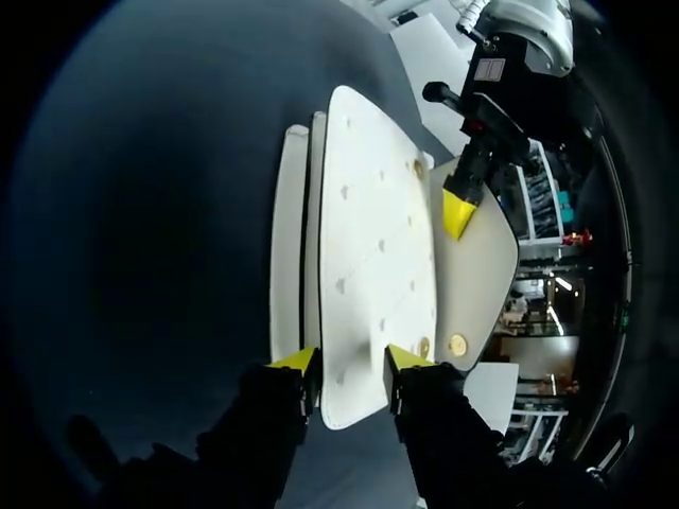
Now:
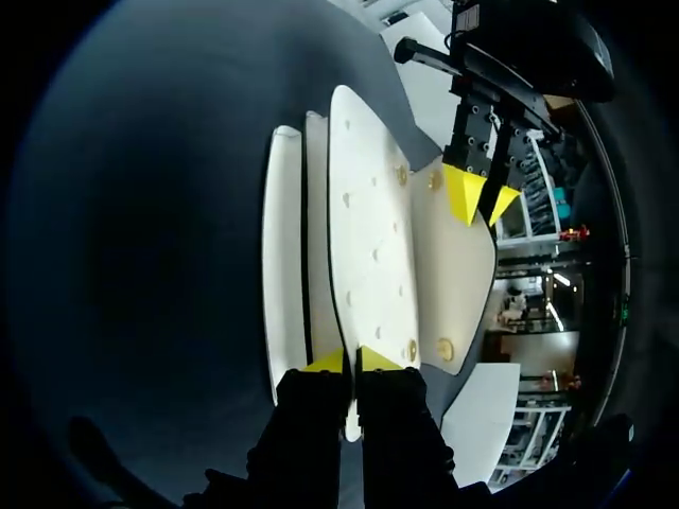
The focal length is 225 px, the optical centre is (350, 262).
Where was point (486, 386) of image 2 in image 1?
[485, 386]
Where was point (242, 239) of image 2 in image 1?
[253, 234]
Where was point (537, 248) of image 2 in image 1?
[540, 251]
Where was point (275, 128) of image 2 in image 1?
[288, 127]
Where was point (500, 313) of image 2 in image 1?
[501, 314]
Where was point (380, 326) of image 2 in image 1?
[384, 318]
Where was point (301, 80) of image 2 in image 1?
[312, 79]
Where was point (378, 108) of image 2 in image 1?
[386, 108]
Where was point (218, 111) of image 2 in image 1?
[230, 109]
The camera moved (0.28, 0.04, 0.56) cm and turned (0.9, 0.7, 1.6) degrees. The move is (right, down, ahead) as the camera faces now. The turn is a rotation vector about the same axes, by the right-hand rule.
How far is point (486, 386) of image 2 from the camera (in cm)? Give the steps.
Same point in image 1: (485, 386)
Lens distortion: too large to triangulate
Estimated depth ≈ 40.6 cm
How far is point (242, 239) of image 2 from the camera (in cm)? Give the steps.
Same point in image 1: (253, 234)
Lens distortion: too large to triangulate
Estimated depth ≈ 12.1 cm
